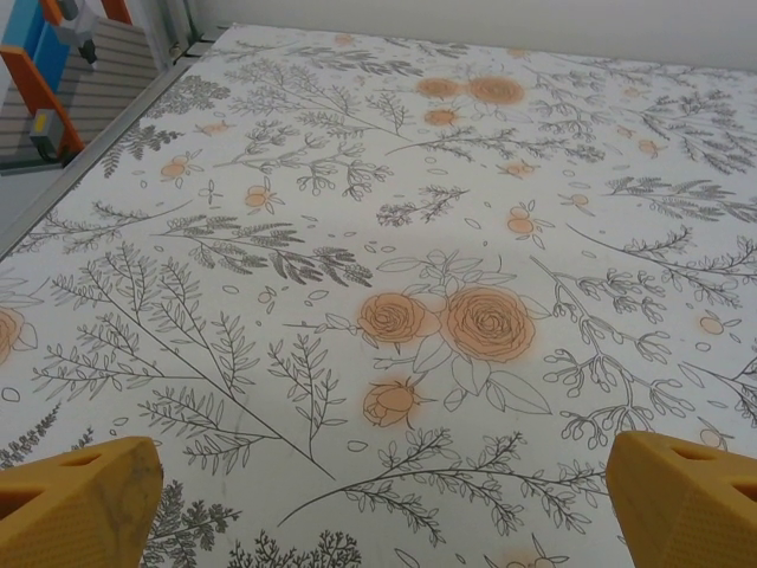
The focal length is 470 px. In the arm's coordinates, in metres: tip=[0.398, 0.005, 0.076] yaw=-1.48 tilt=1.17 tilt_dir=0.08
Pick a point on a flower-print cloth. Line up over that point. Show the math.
Flower-print cloth: pixel (385, 277)
Going straight down, the gripper lands at: (377, 542)
Gap right in the picture ≈ 0.004 m
Gap up in the picture ≈ 0.110 m
Picture right, in the arm's axes = (cos(yaw), sin(yaw)) = (cos(-1.48), sin(-1.48)) = (0.091, -0.996)
Picture up, in the arm's axes = (-sin(yaw), cos(yaw)) = (0.996, 0.091)
Move = gap right · picture right + gap up · picture up = 0.004 · (0.091, -0.996) + 0.110 · (0.996, 0.091) = (0.110, 0.006) m
Goal = tip + move = (0.398, 0.005) + (0.110, 0.006) = (0.508, 0.011) m
Length of the move = √(0.110² + 0.006²) = 0.110 m
Lined up to begin with (within 0.02 m)? 0.110 ≥ 0.02, so no
